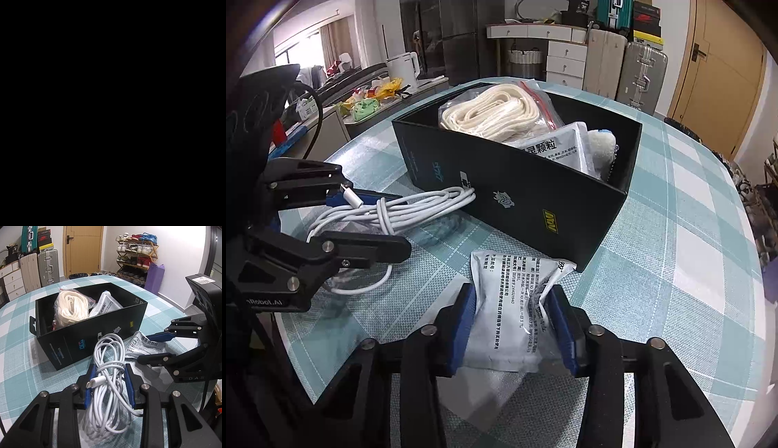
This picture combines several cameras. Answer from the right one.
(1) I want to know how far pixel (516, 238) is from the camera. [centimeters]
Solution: 15.0 cm
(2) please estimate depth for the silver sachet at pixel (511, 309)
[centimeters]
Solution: 11.3 cm
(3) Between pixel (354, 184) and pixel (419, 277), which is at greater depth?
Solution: Pixel (354, 184)
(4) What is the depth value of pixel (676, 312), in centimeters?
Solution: 11.4 cm
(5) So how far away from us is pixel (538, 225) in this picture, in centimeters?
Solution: 12.5 cm
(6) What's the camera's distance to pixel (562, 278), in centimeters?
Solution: 13.4 cm
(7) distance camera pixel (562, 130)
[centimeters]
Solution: 13.0 cm
